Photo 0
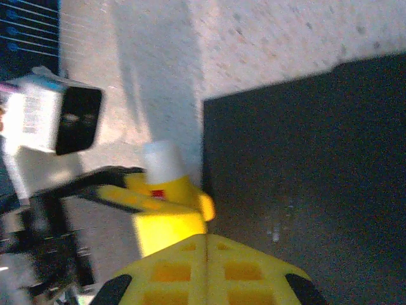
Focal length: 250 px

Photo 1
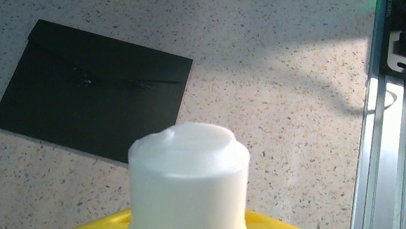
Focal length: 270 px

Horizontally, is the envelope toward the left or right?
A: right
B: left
B: left
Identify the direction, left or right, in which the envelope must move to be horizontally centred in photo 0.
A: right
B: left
B: left
